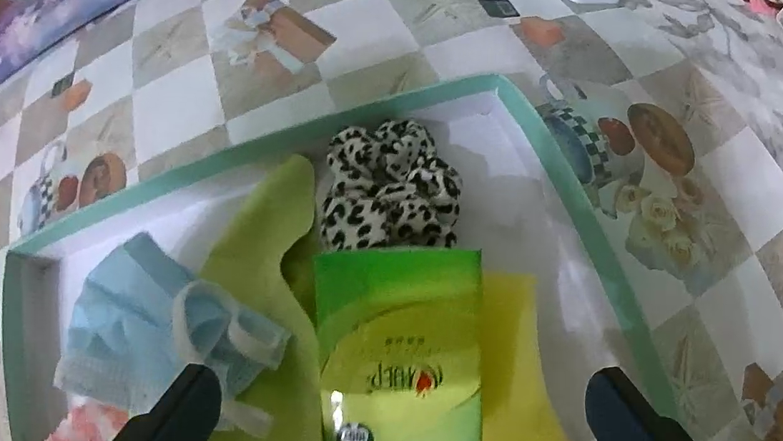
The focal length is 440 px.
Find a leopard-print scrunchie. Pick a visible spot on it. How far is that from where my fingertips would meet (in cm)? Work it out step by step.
Where the fingertips would meet: pixel (402, 360), depth ≈ 12.9 cm
Leopard-print scrunchie: pixel (391, 185), depth ≈ 18.0 cm
Forward = object depth - fingertip depth = 18.0 - 12.9 = 5.1 cm
Right of the fingertips ≈ -0.4 cm
Down from the fingertips ≈ -5.9 cm
Total distance = sqrt(forward^2 + right^2 + down^2) = sqrt(5.1^2 + (-0.4)^2 + (-5.9)^2) = 7.8 cm
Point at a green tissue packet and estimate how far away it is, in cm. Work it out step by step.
Position in the image: (402, 357)
Edge pixels: (320, 360), (481, 353)
Apparent size = sqrt((481 - 320)^2 + (360 - 353)^2) = 161 px
Actual size ≈ 4.5 cm
Distance = focal length * actual size / apparent size = 440 * 4.5 / 161 = 12.3 cm
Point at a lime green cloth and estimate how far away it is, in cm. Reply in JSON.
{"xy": [263, 278], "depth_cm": 15.9}
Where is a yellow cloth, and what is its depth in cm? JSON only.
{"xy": [499, 422], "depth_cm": 14.0}
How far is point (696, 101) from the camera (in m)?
0.236
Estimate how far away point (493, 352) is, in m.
0.148
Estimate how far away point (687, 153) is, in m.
0.220
